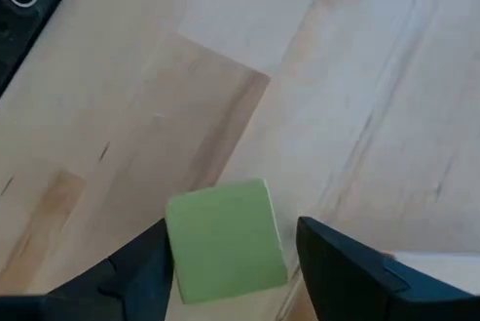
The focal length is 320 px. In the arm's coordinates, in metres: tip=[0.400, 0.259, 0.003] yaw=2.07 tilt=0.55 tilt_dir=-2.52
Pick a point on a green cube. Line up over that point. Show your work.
Green cube: pixel (224, 237)
Where the gripper would land: (239, 229)
Offset right in the image ≈ -0.005 m
Offset up in the image ≈ -0.002 m
Image right, in the arm's axes = (cos(yaw), sin(yaw)) = (cos(2.07), sin(2.07)) = (-0.479, 0.878)
Image up, in the arm's axes = (-sin(yaw), cos(yaw)) = (-0.878, -0.479)
Move = offset right × image right + offset up × image up = -0.005 × (-0.479, 0.878) + (-0.002) × (-0.878, -0.479) = (0.004, -0.003) m
Target = tip + move = (0.400, 0.259) + (0.004, -0.003) = (0.404, 0.256) m
Distance to move = √(0.004² + (-0.003)²) = 0.005 m
Lined up before moving (within 0.02 m)? 0.005 < 0.02, so yes
